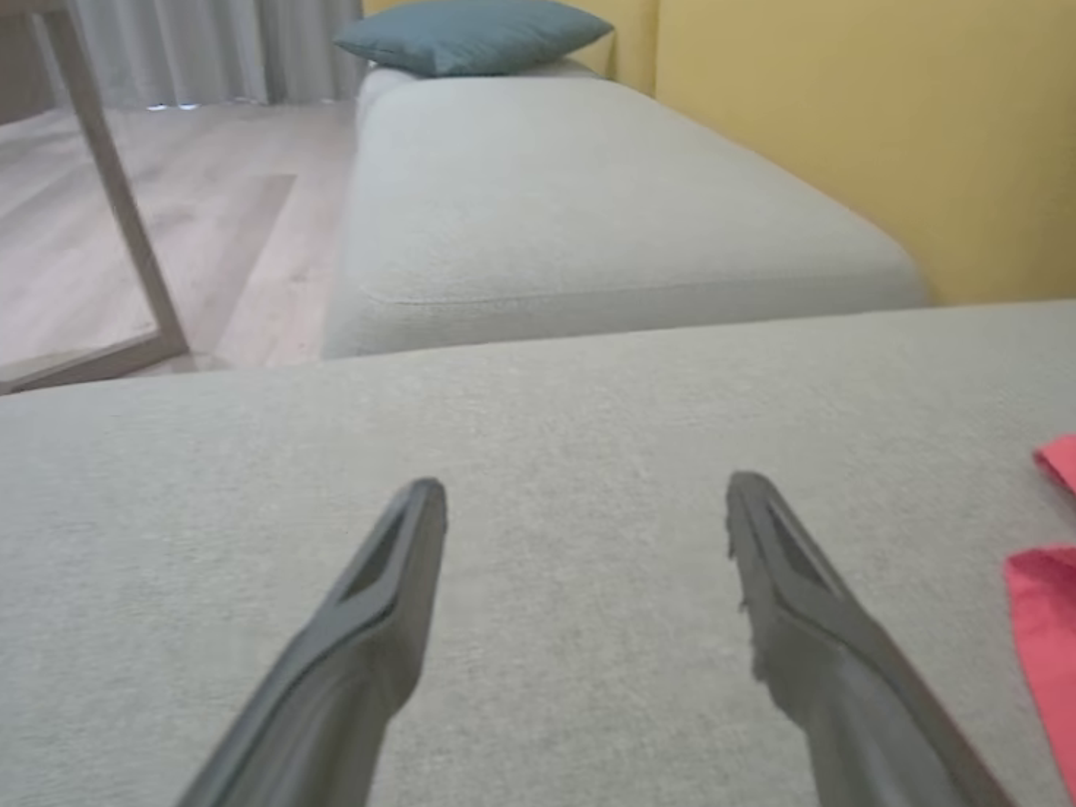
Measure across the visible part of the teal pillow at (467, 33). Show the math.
Actual size ≈ 64.3 cm
Edges: (336, 37), (611, 30)
Apparent size = √((611 − 336)² + (37 − 30)²) = 275 px
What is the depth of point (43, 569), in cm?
26.4
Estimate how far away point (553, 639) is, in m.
0.232
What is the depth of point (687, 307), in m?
0.617
